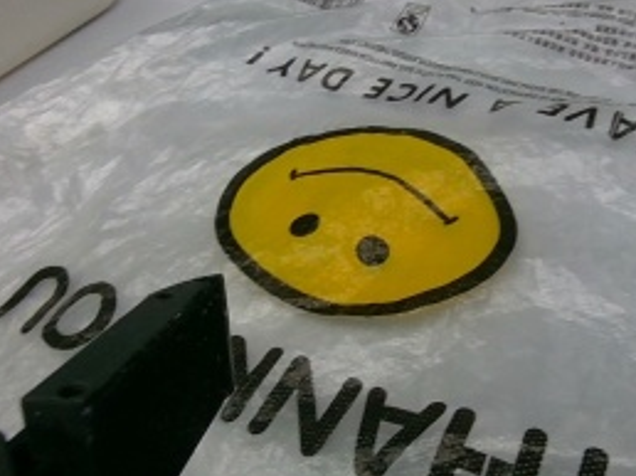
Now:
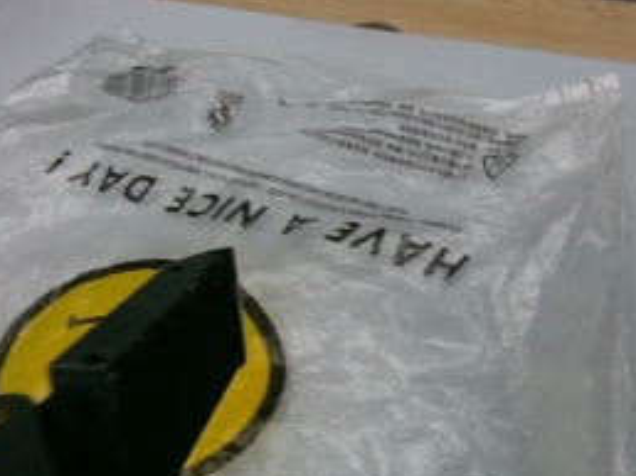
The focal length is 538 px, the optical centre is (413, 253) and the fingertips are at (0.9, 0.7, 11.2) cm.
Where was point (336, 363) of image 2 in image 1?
[562, 215]
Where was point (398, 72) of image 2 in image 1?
out of view
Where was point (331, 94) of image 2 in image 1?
[522, 2]
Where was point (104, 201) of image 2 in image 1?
[304, 87]
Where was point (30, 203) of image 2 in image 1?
[233, 88]
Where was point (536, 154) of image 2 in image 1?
out of view
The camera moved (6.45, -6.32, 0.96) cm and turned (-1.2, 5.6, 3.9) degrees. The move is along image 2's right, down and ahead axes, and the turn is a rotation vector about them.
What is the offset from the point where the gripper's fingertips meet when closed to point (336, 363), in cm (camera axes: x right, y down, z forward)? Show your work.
In image 1: (562, 215)
Lens distortion: small
Corrected for the turn = (562, 215) rotated by (1.2, -5.6, -3.9) degrees = (504, 197)
Disparity in x = 504 - 336 = 168 px
Pixels from centre = 504 - 413 = 91 px
Depth = (focal length * move right - pixels from centre * move ahead) / disparity = (538 * 6.45 - 91 * 0.96) / 168 = (3470.1 - 87.36) / 168 = 3382.74 / 168 = 20.1 cm
Right of the camera = (x - centre x) * depth / focal length = (336 - 413) * 20.1 / 538 = -2.9 cm
Down from the camera = (y - centre y) * depth / focal length = (363 - 253) * 20.1 / 538 = 4.1 cm
Offset = (right, down, depth) - fingertips = (-2.9, 4.1, 20.1) - (0.9, 0.7, 11.2) = (-3.8, 3.4, 8.9) cm
Between the fingers? no
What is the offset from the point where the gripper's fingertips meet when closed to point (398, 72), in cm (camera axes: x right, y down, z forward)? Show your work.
In image 1: out of view, so can't triangulate
Depth ~ 30.2 cm
Right of the camera = (x - centre x) * depth / focal length = (398 - 413) * 30.2 / 538 = -0.8 cm
Down from the camera = (y - centre y) * depth / focal length = (72 - 253) * 30.2 / 538 = -10.2 cm
Offset = (right, down, depth) - fingertips = (-0.8, -10.2, 30.2) - (0.9, 0.7, 11.2) = (-1.7, -10.9, 19.0) cm
Between the fingers? no
